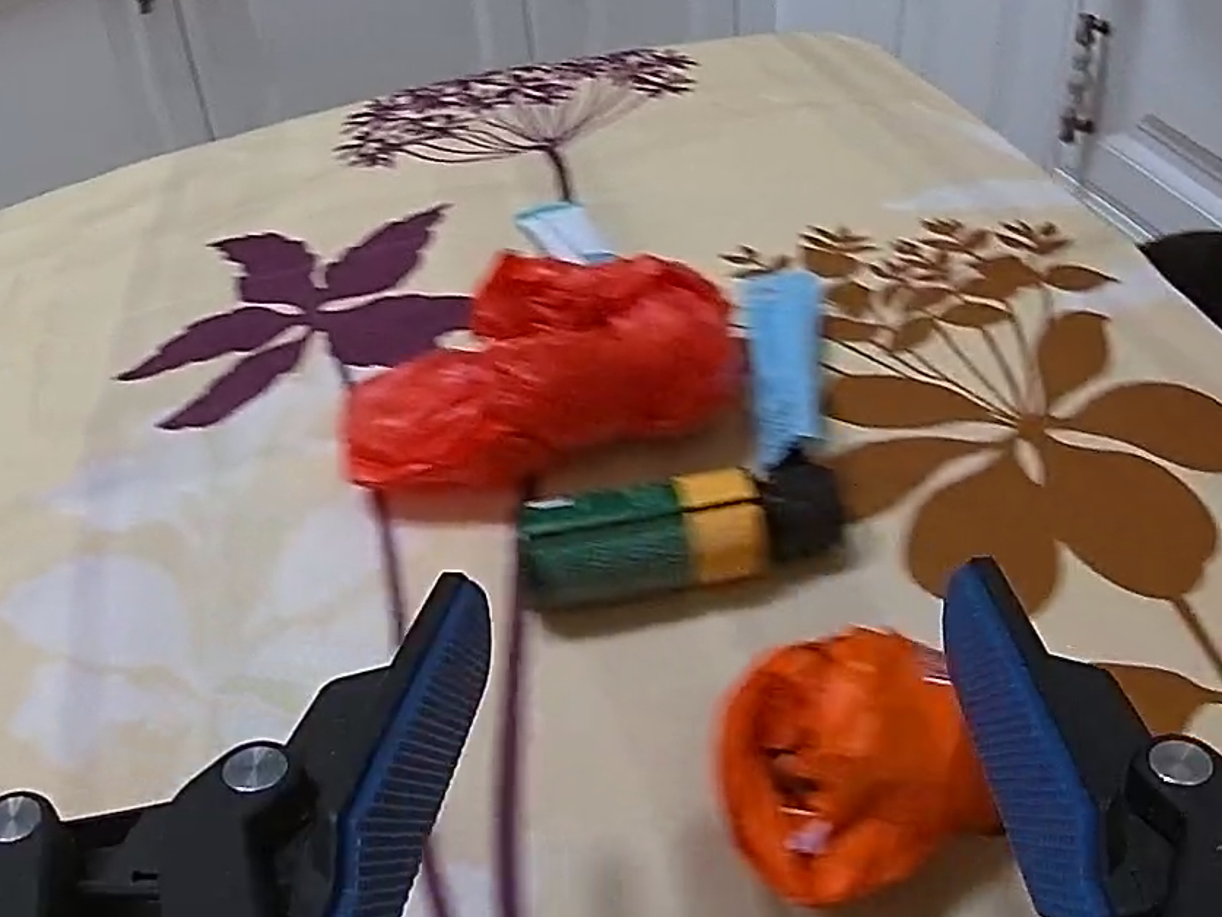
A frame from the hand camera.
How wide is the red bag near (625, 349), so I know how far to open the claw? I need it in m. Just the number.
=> 0.05
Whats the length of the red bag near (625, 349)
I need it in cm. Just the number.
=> 10
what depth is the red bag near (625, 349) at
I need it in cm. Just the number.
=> 20
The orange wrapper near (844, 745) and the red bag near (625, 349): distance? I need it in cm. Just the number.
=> 11
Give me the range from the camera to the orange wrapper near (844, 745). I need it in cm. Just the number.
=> 13
